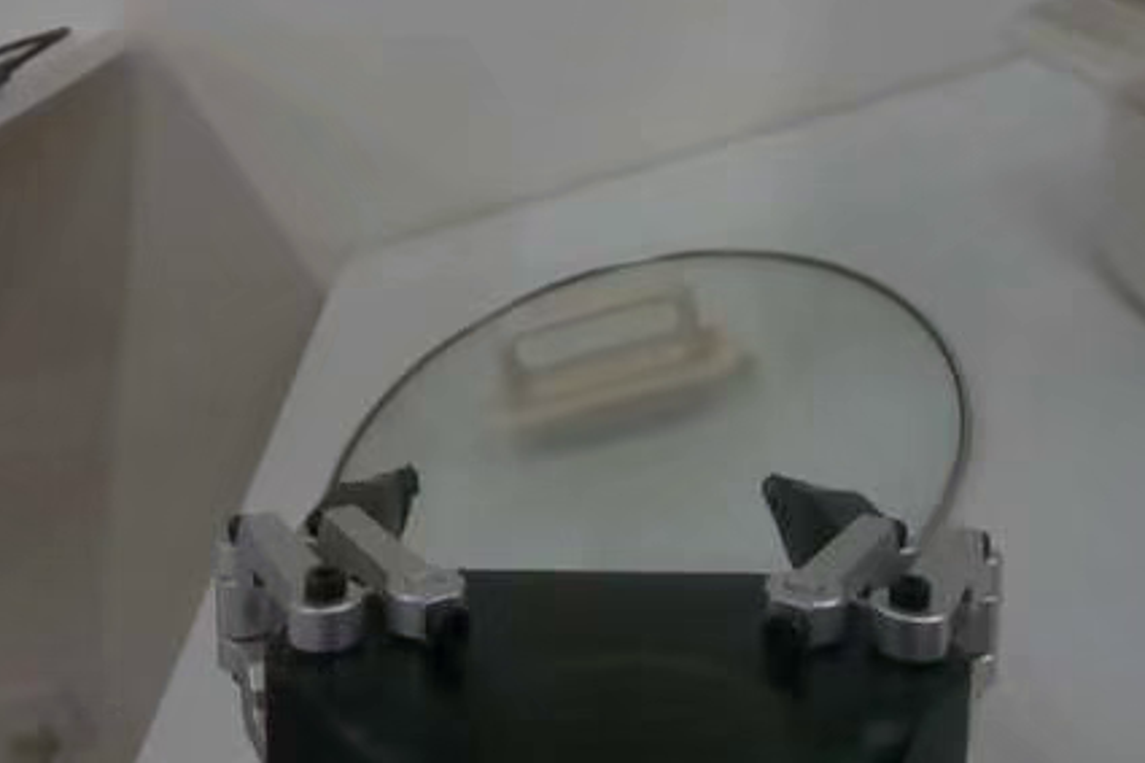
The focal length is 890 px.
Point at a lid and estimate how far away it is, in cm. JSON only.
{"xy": [682, 376], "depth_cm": 35.8}
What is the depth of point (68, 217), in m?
0.631
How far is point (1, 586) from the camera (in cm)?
78.1
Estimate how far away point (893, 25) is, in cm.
59.4
